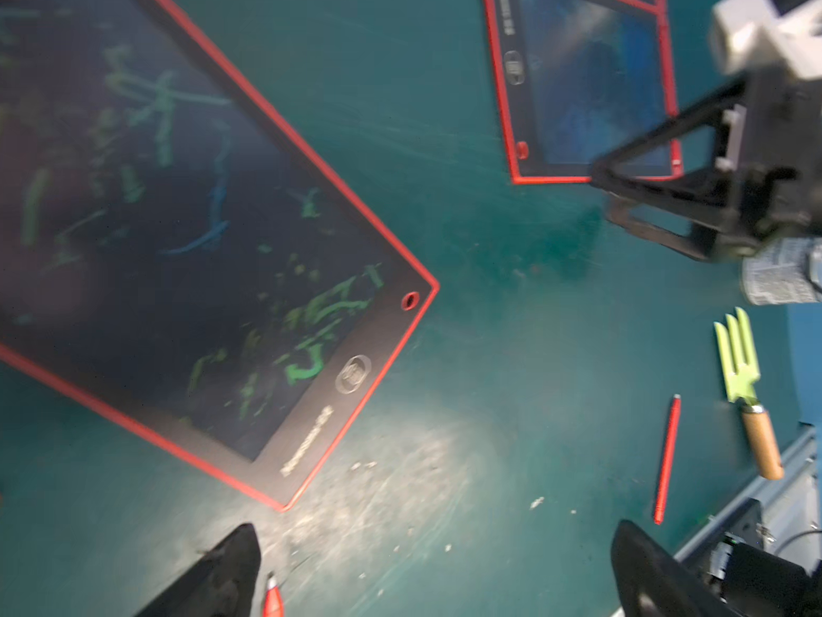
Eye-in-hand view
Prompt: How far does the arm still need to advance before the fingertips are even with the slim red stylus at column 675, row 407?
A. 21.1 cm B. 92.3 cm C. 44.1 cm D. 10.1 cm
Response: A. 21.1 cm

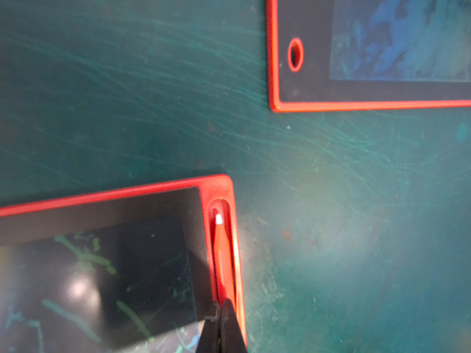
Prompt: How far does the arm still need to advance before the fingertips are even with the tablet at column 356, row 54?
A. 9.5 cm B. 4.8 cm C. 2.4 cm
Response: B. 4.8 cm

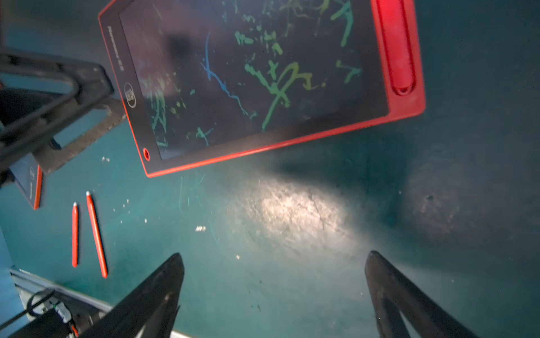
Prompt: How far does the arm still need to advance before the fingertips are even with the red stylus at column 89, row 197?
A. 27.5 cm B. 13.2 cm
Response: B. 13.2 cm

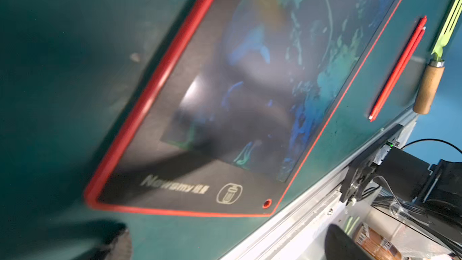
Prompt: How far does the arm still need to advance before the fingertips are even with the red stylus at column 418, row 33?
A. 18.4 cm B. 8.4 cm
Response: A. 18.4 cm

